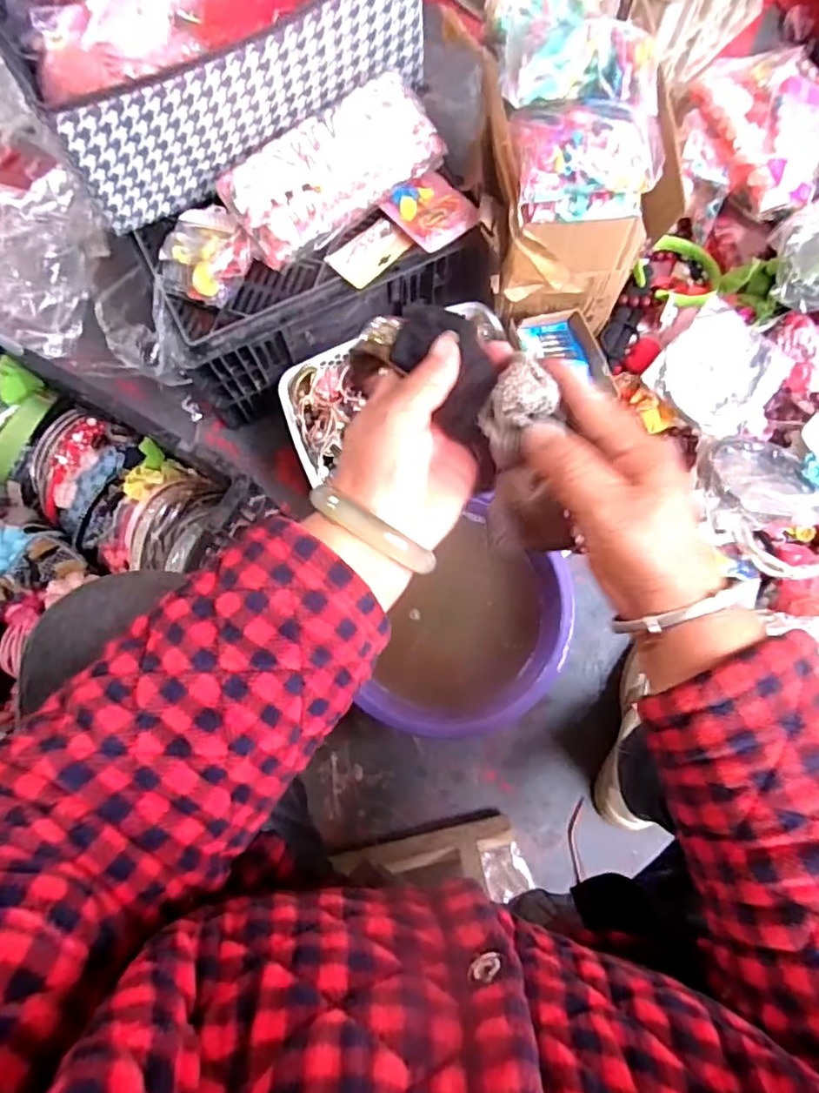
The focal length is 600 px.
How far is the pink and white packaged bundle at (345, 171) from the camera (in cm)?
64.9
